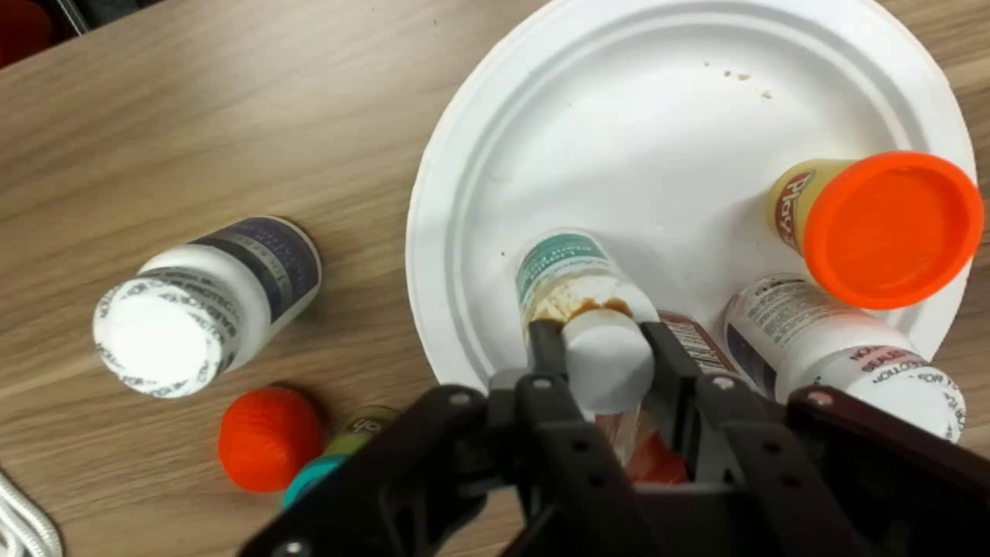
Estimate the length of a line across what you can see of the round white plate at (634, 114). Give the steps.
Physical size ≈ 20.2 cm
Edges: (408, 218), (954, 99)
Size in pixels = √((954 - 408)² + (218 - 99)²) = 559 px
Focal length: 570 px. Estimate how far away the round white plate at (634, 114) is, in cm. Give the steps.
Distance = focal length · physical size / size in pixels = 570 · 20.2 / 559 = 20.6 cm
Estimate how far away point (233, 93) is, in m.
0.23
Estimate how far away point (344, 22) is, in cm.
22.1
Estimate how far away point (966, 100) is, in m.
0.22
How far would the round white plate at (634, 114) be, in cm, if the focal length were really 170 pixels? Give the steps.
Distance = focal length · physical size / size in pixels = 170 · 20.2 / 559 = 6.1 cm
